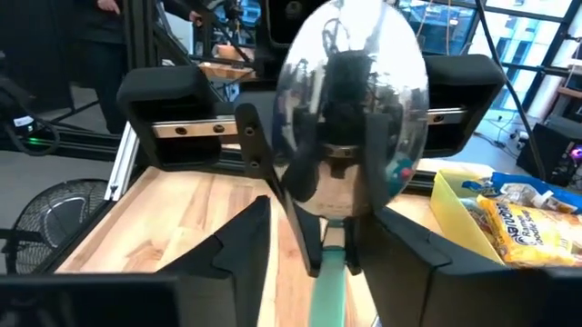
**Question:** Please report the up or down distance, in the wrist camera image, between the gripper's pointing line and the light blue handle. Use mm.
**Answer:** down by 28 mm

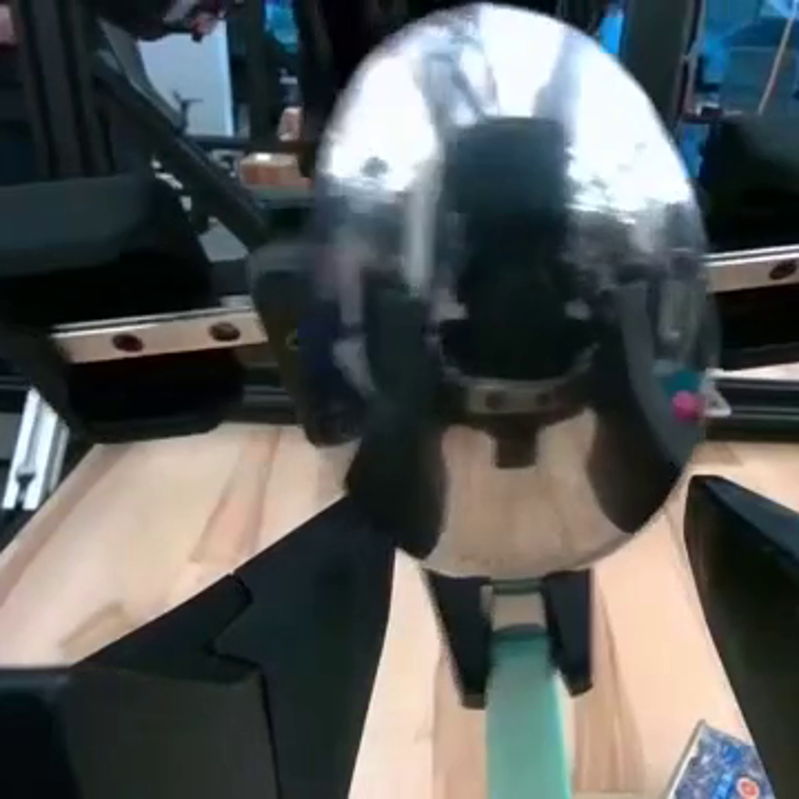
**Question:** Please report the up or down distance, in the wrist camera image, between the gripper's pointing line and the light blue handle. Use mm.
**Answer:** down by 25 mm

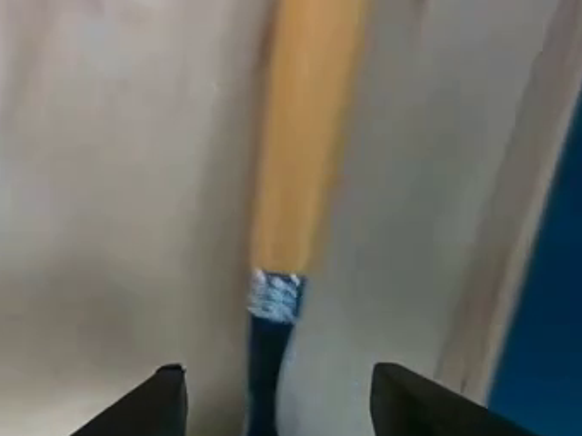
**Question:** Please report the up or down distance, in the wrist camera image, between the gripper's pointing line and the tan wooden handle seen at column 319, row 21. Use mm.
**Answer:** up by 69 mm

